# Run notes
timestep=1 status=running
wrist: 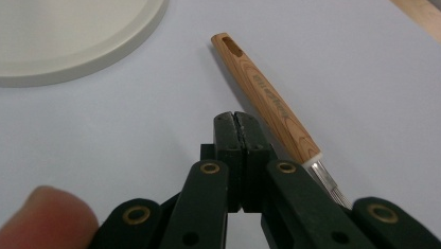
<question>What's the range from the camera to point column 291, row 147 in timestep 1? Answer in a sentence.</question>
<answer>The distance from the camera to point column 291, row 147 in timestep 1 comes out to 15.4cm.</answer>
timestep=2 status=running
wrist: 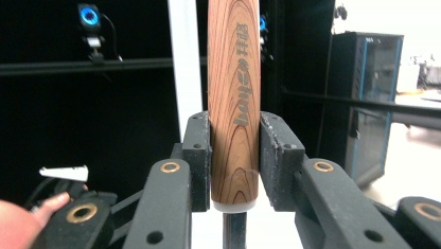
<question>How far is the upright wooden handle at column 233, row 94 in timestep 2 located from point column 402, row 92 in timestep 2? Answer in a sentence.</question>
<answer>From the upright wooden handle at column 233, row 94 in timestep 2 to point column 402, row 92 in timestep 2 it is 423.0cm.</answer>
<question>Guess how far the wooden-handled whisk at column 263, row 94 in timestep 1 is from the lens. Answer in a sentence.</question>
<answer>The wooden-handled whisk at column 263, row 94 in timestep 1 appears at a camera distance of 16.4cm.</answer>
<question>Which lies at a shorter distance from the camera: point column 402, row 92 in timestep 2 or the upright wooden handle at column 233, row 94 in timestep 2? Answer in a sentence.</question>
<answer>In the comparison between point column 402, row 92 in timestep 2 and the upright wooden handle at column 233, row 94 in timestep 2, the closer to the camera is the upright wooden handle at column 233, row 94 in timestep 2.</answer>
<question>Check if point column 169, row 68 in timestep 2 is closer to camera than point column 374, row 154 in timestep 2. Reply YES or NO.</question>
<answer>YES</answer>
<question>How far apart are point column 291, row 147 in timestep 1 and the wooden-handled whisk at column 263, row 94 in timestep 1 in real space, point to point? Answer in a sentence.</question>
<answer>Between point column 291, row 147 in timestep 1 and the wooden-handled whisk at column 263, row 94 in timestep 1, the distance is 4.3cm.</answer>
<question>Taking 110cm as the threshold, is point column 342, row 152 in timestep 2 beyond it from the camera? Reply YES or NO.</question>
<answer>YES</answer>
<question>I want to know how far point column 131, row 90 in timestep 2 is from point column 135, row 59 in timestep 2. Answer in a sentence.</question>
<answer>A straight line from point column 131, row 90 in timestep 2 to point column 135, row 59 in timestep 2 would be 16.9cm long.</answer>
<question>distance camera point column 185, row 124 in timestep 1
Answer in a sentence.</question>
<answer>Seen from the camera, point column 185, row 124 in timestep 1 lies at a depth of 16.5cm.</answer>
